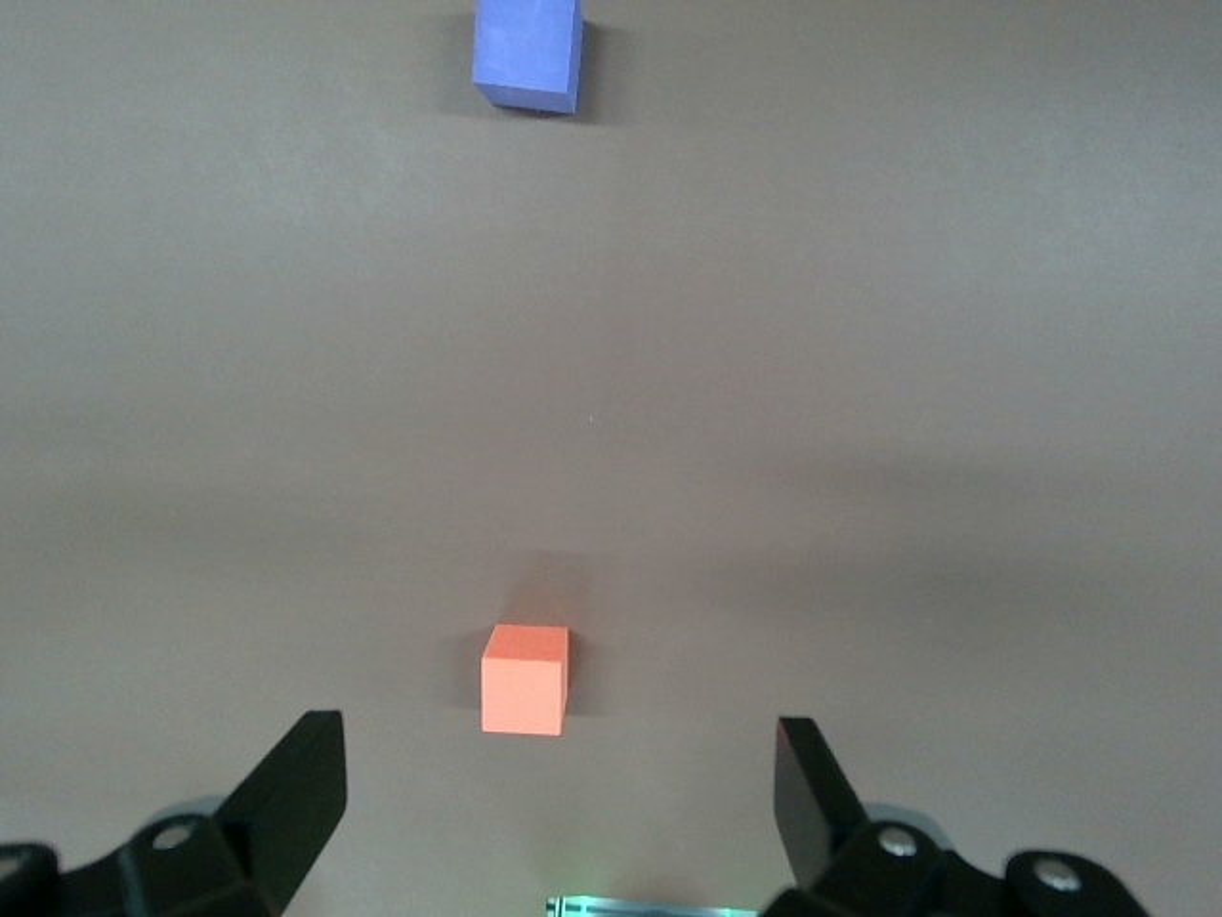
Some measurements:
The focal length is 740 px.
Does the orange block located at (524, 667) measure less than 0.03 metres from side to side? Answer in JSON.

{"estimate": false}

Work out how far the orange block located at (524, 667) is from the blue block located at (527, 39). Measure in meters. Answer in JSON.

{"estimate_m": 0.428}

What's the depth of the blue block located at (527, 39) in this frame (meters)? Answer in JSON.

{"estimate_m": 0.444}

